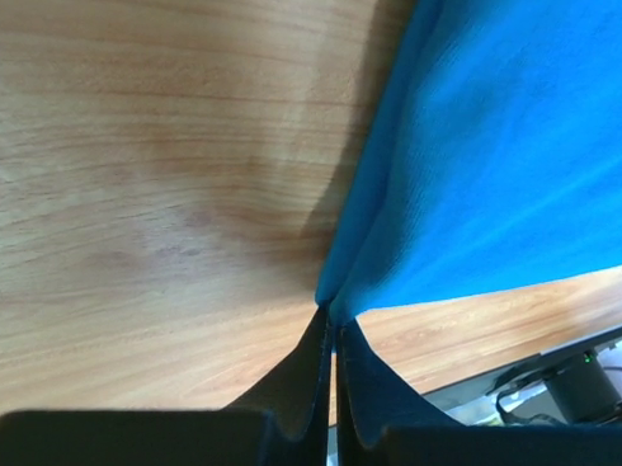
Input: What is the true 3D distance from the spot at pixel (170, 60) to the spot at pixel (394, 18)?
(A) 1.3 inches
(B) 0.6 inches
Output: (A) 1.3 inches
Input: Depth estimate for the spot at pixel (394, 18), please.
(A) 3.0 inches
(B) 1.7 inches
(C) 1.0 inches
(D) 0.5 inches
Output: (A) 3.0 inches
Input: how far the spot at pixel (529, 386) from the spot at pixel (316, 339)
(A) 19.1 inches
(B) 40.8 inches
Output: (A) 19.1 inches
Input: How far into the scene is the spot at pixel (170, 60), counting from the camera?
(A) 2.7 inches
(B) 4.8 inches
Output: (A) 2.7 inches
Input: Depth to the spot at pixel (529, 386), please.
(A) 9.4 inches
(B) 13.8 inches
(C) 20.3 inches
Output: (C) 20.3 inches
Input: So which is further, the spot at pixel (231, 285) or the spot at pixel (158, 64)?
(A) the spot at pixel (231, 285)
(B) the spot at pixel (158, 64)
Output: (A) the spot at pixel (231, 285)
Input: From the camera, how far is the spot at pixel (580, 147)?
(A) 4.4 inches
(B) 8.3 inches
Output: (A) 4.4 inches
